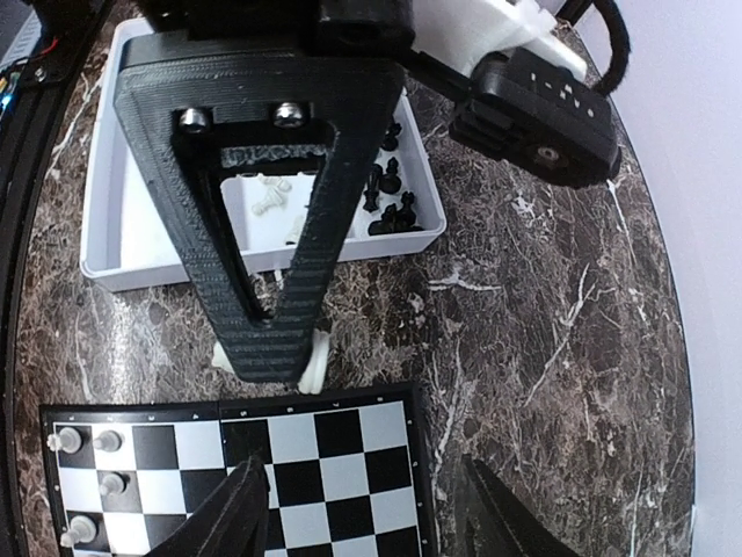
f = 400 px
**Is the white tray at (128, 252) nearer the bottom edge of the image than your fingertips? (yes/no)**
No.

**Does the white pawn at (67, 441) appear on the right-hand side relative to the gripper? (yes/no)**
No.

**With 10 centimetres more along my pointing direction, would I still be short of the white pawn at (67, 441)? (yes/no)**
No.

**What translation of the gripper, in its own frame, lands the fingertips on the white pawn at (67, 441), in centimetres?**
The gripper should go 20 centimetres left, 10 centimetres down and 7 centimetres forward.

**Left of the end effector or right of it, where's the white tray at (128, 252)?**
Going by the photo, left.

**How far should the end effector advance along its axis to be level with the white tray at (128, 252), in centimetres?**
19 centimetres ahead.

